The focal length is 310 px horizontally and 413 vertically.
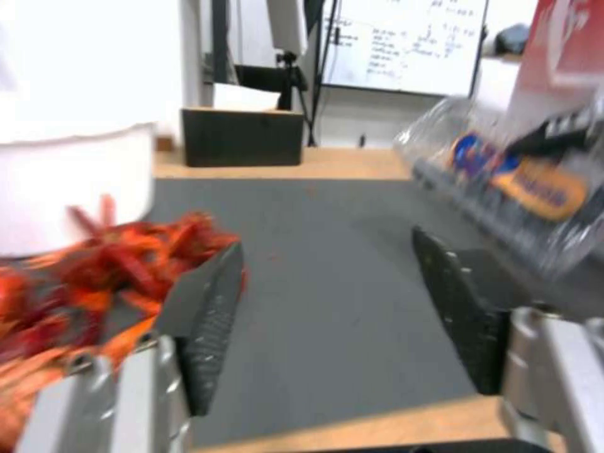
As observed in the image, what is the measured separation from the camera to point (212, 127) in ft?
1.784

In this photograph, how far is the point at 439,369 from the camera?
0.213 m

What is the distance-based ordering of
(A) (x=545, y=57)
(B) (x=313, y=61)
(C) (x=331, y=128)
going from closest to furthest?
(A) (x=545, y=57), (B) (x=313, y=61), (C) (x=331, y=128)

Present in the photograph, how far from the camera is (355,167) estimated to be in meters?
0.640

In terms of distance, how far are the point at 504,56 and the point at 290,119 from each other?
295.9 cm

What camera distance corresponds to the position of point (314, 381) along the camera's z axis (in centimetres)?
19.8

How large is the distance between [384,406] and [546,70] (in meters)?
0.454

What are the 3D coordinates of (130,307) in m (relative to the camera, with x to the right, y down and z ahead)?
(-0.128, 0.044, 0.227)

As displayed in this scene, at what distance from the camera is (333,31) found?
8.077 ft

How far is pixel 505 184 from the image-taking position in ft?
0.944

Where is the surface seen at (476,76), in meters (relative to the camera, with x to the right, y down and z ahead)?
(1.739, -1.144, 3.024)

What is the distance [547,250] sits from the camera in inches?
9.75

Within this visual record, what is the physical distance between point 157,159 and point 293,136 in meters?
0.261

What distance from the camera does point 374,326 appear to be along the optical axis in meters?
0.244

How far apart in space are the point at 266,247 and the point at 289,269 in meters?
0.044

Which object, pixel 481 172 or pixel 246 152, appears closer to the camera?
pixel 481 172

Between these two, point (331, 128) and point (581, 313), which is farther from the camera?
point (331, 128)

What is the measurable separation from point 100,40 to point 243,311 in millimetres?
569

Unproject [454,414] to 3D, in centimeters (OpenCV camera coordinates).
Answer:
(9.3, 8.5, 18.6)

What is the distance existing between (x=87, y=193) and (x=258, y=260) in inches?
6.51

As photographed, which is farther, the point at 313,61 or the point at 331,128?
the point at 331,128

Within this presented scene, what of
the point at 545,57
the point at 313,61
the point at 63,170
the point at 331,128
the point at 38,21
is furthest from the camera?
the point at 331,128

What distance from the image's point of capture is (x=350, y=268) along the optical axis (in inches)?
12.24
